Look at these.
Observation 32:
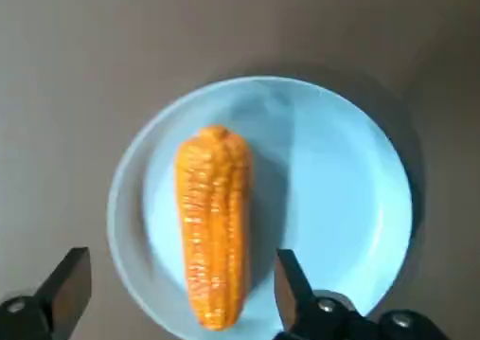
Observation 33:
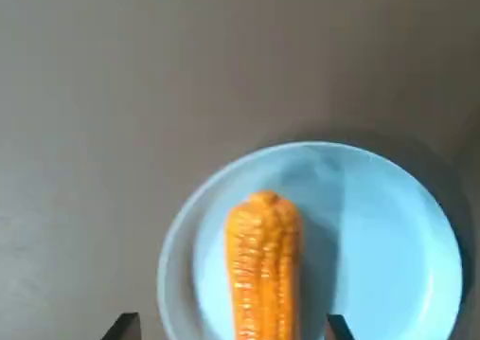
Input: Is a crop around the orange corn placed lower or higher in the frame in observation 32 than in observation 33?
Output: Higher
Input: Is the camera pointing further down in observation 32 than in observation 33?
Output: Yes
